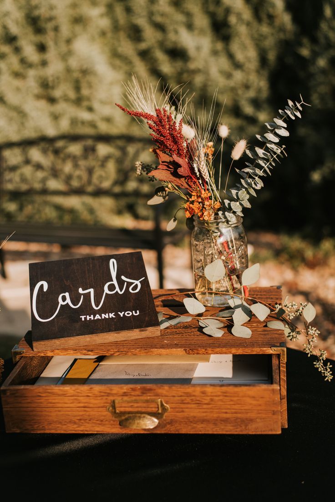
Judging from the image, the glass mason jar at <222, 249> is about 0.5 ft long.
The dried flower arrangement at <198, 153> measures 0.9 ft across.
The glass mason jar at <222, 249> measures 0.3 ft across.
